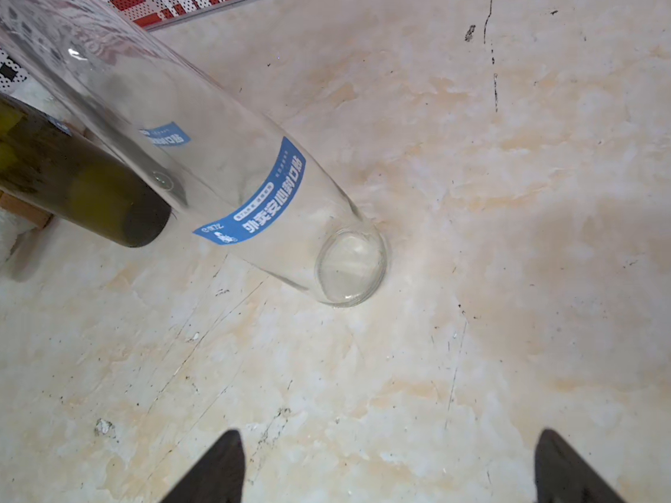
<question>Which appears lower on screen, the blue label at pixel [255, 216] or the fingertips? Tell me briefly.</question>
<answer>The fingertips are lower in the picture.</answer>
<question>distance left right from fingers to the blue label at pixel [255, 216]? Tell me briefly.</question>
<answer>About 7.0 centimetres left.</answer>
